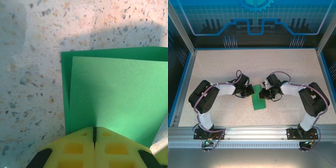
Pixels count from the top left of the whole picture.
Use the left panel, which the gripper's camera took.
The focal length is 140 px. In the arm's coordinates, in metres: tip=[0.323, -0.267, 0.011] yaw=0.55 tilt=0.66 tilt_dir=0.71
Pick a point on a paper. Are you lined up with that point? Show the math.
Paper: at (121, 91)
Going straight down, the gripper lands at: (92, 131)
Gap right in the picture ~ 0.016 m
Gap up in the picture ~ 0.030 m
Picture right, in the arm's axes = (cos(yaw), sin(yaw)) = (cos(0.55), sin(0.55)) = (0.853, 0.523)
Picture up, in the arm's axes = (-sin(yaw), cos(yaw)) = (-0.523, 0.853)
Move = gap right * picture right + gap up * picture up = 0.016 * (0.853, 0.523) + 0.030 * (-0.523, 0.853) = (-0.002, 0.034) m
New position = tip + move = (0.323, -0.267) + (-0.002, 0.034) = (0.321, -0.233) m
Distance to move = sqrt((-0.002)**2 + 0.034**2) = 0.034 m
Lined up (within 0.02 m)? 0.034 >= 0.02, so no
